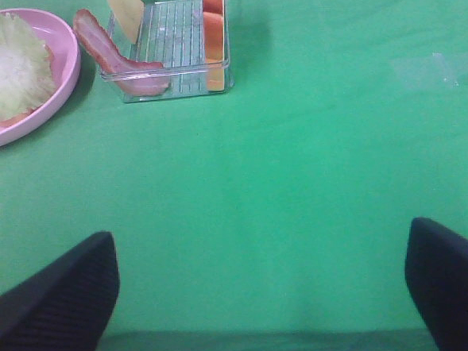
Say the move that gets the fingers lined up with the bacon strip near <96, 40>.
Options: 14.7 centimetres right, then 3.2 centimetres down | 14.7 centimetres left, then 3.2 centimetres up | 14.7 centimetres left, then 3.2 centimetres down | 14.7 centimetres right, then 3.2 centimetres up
14.7 centimetres left, then 3.2 centimetres up
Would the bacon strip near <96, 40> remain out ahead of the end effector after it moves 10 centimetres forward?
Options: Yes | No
Yes
